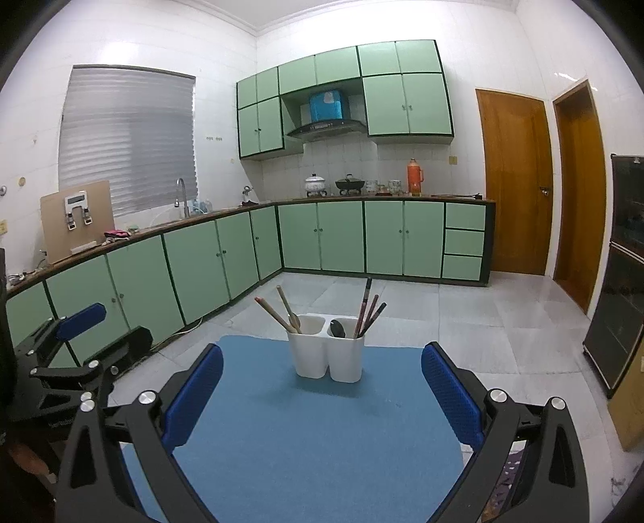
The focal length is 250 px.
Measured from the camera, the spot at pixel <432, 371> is 10.3 cm away.
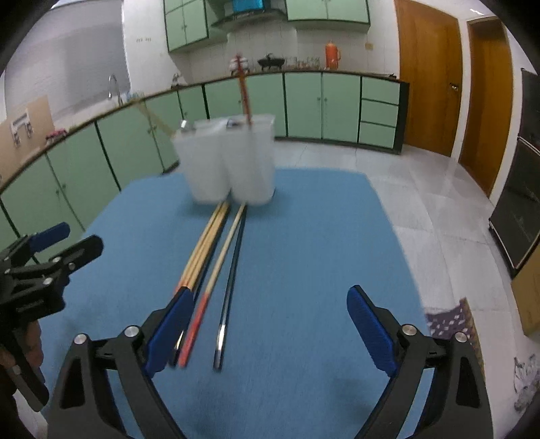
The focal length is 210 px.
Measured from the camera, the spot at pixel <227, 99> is 189.4 cm away.
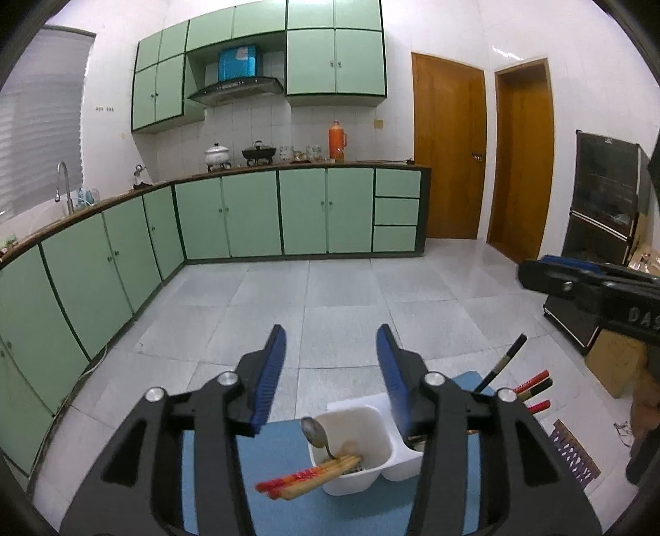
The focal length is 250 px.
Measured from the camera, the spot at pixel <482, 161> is 224.6 cm away.
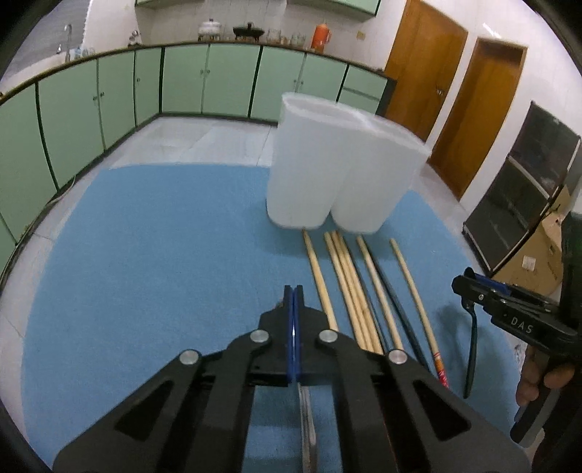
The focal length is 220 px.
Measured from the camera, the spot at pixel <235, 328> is 15.0 cm away.
